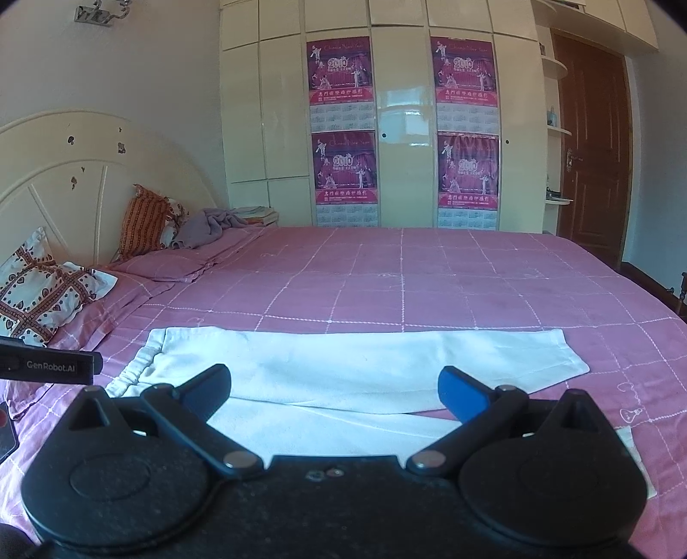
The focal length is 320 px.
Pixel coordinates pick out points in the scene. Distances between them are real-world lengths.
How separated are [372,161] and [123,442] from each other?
1.946 meters

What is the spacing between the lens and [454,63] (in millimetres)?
1443

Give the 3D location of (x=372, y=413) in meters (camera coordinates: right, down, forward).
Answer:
(0.049, 0.164, 0.419)

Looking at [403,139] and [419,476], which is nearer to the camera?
[419,476]

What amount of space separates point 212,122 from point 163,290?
1383 mm

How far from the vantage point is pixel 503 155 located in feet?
5.342

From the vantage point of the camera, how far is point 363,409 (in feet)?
1.398

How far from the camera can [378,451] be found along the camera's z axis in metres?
0.364

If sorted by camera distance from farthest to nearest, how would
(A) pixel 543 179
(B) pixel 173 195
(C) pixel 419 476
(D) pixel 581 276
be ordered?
(A) pixel 543 179
(B) pixel 173 195
(D) pixel 581 276
(C) pixel 419 476

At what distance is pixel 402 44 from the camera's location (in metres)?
1.447

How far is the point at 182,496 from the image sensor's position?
4.3 cm

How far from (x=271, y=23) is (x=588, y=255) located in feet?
7.089

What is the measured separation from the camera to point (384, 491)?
1.94 inches

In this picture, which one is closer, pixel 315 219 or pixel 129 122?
pixel 129 122

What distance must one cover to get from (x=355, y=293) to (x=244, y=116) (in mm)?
1643

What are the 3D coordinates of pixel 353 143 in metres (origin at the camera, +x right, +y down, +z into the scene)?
(0.101, -0.890, 1.770)

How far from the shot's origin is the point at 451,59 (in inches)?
56.47

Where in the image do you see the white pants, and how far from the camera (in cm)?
[344,366], 52.3 cm
